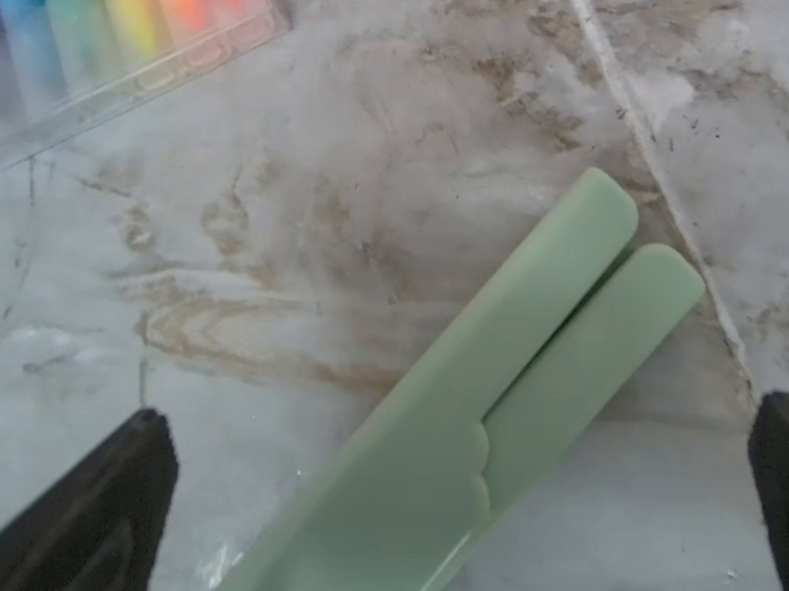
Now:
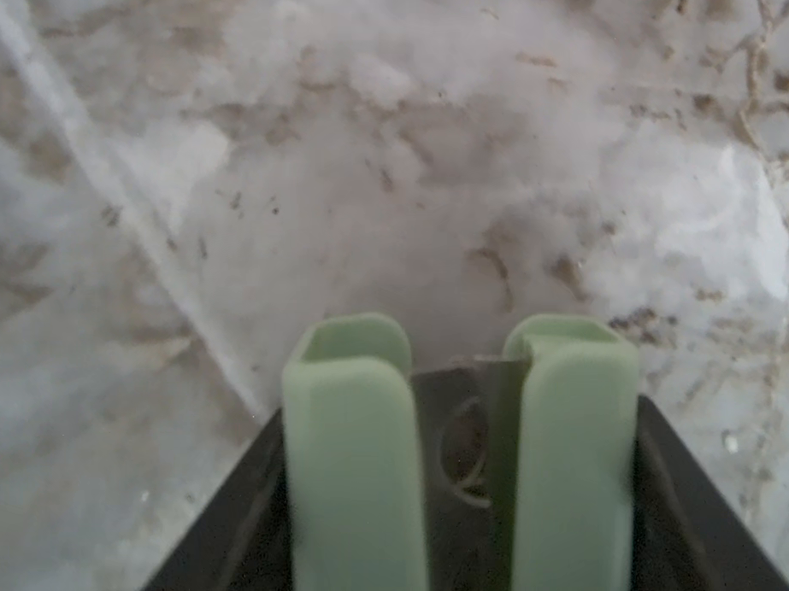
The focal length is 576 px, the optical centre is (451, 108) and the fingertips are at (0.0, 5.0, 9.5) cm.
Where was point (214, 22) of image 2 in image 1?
[693, 24]
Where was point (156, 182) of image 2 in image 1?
[648, 101]
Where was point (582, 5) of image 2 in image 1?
out of view
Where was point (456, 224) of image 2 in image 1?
out of view
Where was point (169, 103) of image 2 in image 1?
[662, 61]
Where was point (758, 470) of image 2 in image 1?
out of view
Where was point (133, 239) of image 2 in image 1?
[631, 129]
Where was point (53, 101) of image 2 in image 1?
[597, 45]
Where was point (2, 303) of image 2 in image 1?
[553, 145]
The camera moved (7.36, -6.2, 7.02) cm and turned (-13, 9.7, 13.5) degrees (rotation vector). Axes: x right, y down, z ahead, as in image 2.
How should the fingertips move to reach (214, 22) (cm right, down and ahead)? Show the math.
Same point in image 1: (693, 24)
Lens distortion: small
Without the rotation = (693, 24) rotated by (13, -9.7, -13.5) degrees = (556, -153)
Disparity in x = 556 - 214 = 342 px
Pixels from centre = 556 - 451 = 105 px
Depth = (focal length × move right - pixels from centre × move ahead) / disparity = (576 × 7.36 - 105 × 7.02) / 342 = (4239.36 - 737.1) / 342 = 3502.26 / 342 = 10.2 cm
Right of the camera = (x - centre x) × depth / focal length = (214 - 451) × 10.2 / 576 = -4.2 cm
Down from the camera = (y - centre y) × depth / focal length = (22 - 108) × 10.2 / 576 = -1.5 cm
Offset = (right, down, depth) - fingertips = (-4.2, -1.5, 10.2) - (0.0, 5.0, 9.5) = (-4.2, -6.5, 0.7) cm
If I closed now, would that point be between the fingertips? no
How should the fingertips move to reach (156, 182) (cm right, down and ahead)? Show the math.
Same point in image 1: (648, 101)
Lens distortion: small
Without the rotation = (648, 101) rotated by (13, -9.7, -13.5) degrees = (527, -63)
Disparity in x = 527 - 156 = 371 px
Pixels from centre = 527 - 451 = 76 px
Depth = (focal length × move right - pixels from centre × move ahead) / disparity = (576 × 7.36 - 76 × 7.02) / 371 = (4239.36 - 533.52) / 371 = 3705.84 / 371 = 10.0 cm
Right of the camera = (x - centre x) × depth / focal length = (156 - 451) × 10.0 / 576 = -5.1 cm
Down from the camera = (y - centre y) × depth / focal length = (182 - 108) × 10.0 / 576 = 1.3 cm
Offset = (right, down, depth) - fingertips = (-5.1, 1.3, 10.0) - (0.0, 5.0, 9.5) = (-5.1, -3.7, 0.5) cm
If I closed now, would that point be between the fingertips? no
